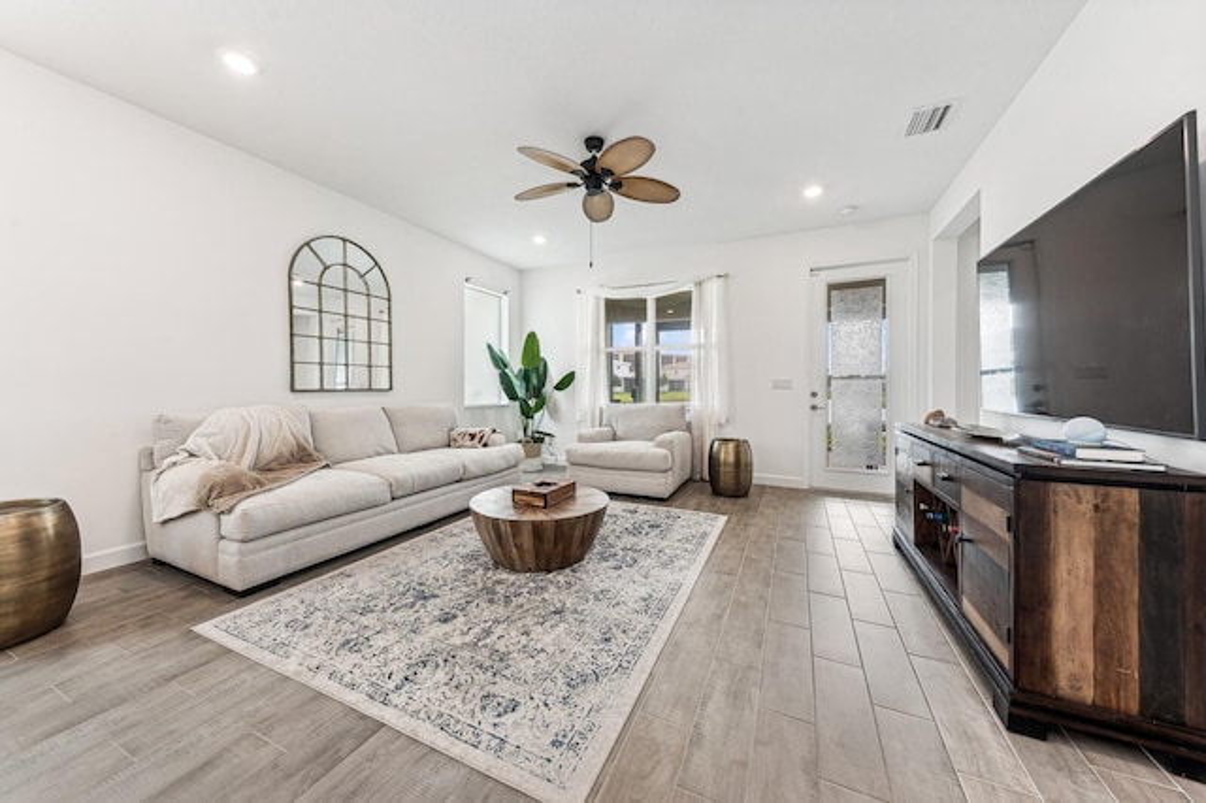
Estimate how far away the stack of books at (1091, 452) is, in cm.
134.8
